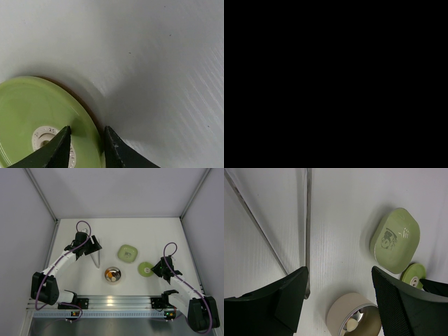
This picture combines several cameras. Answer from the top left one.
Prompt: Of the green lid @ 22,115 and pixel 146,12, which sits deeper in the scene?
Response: the green lid @ 22,115

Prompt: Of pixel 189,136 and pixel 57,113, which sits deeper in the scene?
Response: pixel 57,113

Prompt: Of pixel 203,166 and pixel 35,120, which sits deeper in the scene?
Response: pixel 35,120

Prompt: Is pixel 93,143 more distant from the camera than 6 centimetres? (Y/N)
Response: Y

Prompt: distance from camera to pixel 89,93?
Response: 14.2 centimetres

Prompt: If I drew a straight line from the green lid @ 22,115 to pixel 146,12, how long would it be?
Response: 11.7 centimetres

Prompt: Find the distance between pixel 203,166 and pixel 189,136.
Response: 2.0 centimetres

